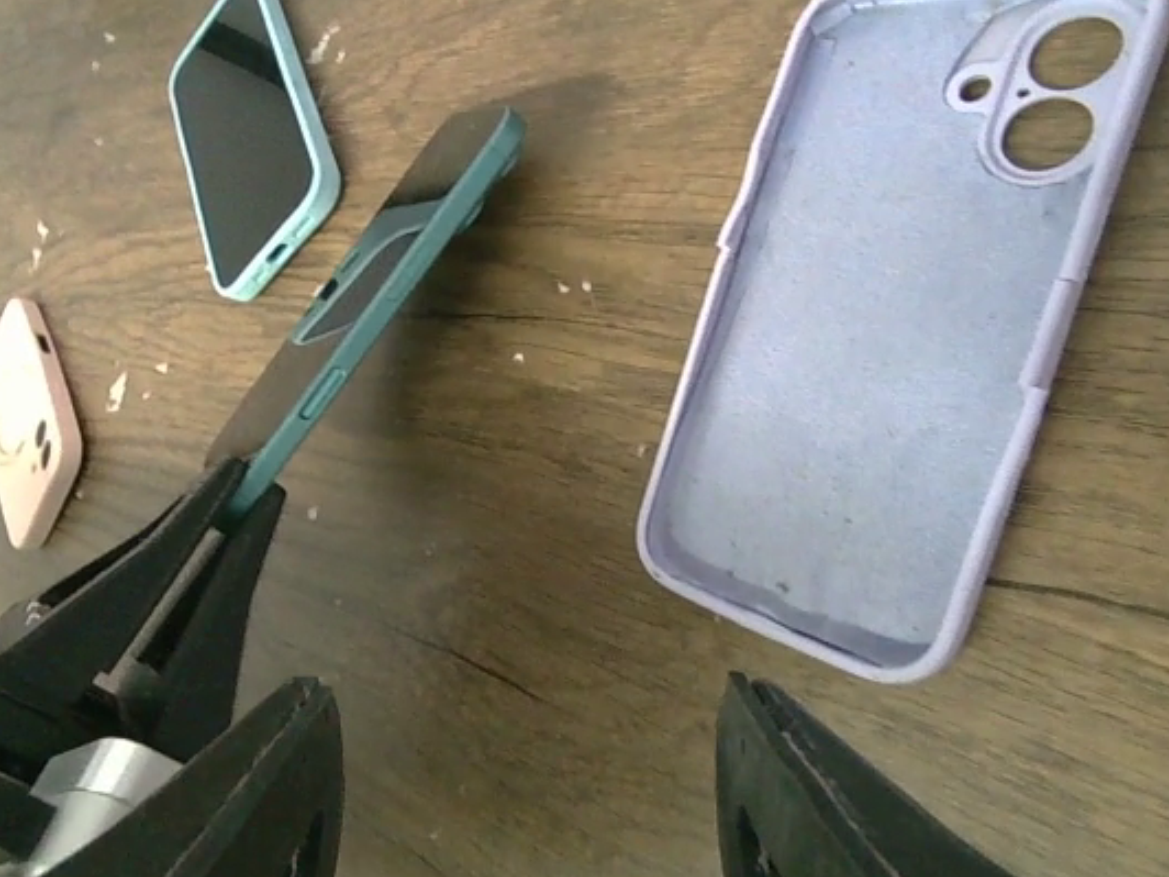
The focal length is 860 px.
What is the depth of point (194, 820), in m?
0.061
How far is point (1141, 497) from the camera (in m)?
0.158
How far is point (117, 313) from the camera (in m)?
0.442
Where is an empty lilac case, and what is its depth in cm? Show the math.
Position in the image: (873, 335)
Endpoints: (723, 224), (1067, 339)
Span in the image = sqrt((1067 - 723)^2 + (339 - 224)^2) = 363 px
Real span ≈ 7.9 cm
Depth = focal length * real span / span in the image = 860 * 7.9 / 363 = 18.7 cm
